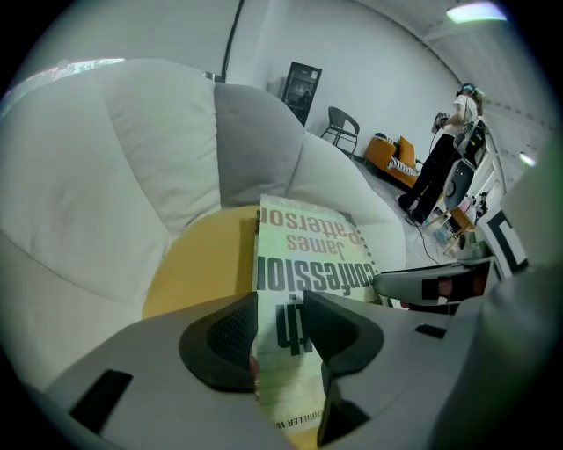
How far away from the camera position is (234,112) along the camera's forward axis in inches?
8.50

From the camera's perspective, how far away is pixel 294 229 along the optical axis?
0.132 meters

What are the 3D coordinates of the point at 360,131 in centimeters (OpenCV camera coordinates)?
(139.5, -162.0, 174.9)

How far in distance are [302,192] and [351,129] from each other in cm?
240.7

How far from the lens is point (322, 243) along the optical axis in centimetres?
13.3

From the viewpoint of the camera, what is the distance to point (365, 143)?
6.118ft

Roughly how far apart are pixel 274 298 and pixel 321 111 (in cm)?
258.9

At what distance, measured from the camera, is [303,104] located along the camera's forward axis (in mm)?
1341

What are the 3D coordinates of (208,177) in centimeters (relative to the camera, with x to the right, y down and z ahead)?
(-12.6, -9.2, 22.0)

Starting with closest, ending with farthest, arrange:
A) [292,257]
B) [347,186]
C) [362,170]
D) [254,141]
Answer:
[292,257]
[254,141]
[347,186]
[362,170]

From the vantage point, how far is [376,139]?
1614 millimetres

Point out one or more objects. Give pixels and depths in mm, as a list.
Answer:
- book (303, 256): 122 mm

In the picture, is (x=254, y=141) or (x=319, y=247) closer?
(x=319, y=247)

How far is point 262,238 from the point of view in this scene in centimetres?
12.1

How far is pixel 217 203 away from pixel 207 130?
0.462 ft

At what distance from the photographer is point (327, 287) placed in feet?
0.372

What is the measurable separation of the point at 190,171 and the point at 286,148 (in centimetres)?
20.5

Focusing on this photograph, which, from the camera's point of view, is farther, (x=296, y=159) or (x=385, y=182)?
(x=385, y=182)
